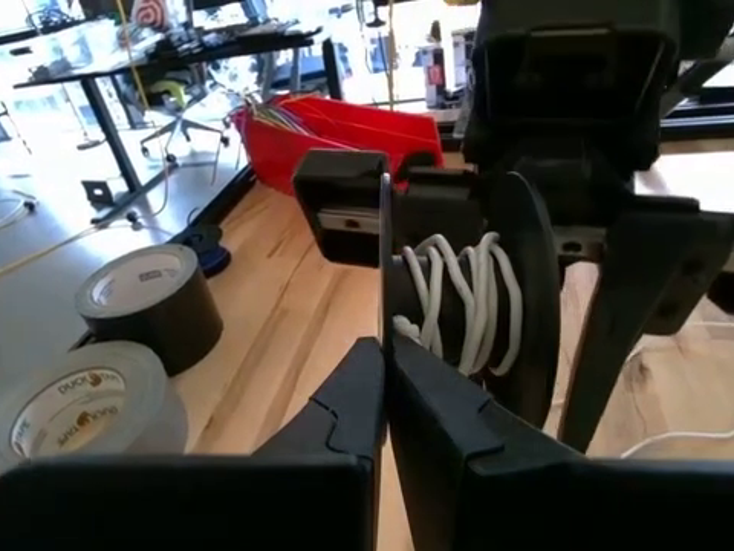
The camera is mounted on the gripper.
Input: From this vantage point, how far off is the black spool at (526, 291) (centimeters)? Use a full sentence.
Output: In camera coordinates, the black spool at (526, 291) has a depth of 13.0 cm.
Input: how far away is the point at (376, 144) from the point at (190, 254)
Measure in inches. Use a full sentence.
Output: The vector from the point at (190, 254) to the point at (376, 144) has a length of 11.0 in.
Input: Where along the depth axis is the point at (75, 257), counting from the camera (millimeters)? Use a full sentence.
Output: Measured from the camera, the point at (75, 257) is 2383 mm away.
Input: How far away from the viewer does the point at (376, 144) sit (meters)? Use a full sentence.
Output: Looking through the camera, the point at (376, 144) is about 0.601 m away.
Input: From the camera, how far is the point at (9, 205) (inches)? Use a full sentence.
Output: From the lens, the point at (9, 205) is about 121.3 in away.
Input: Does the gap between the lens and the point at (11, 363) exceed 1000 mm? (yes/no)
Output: yes
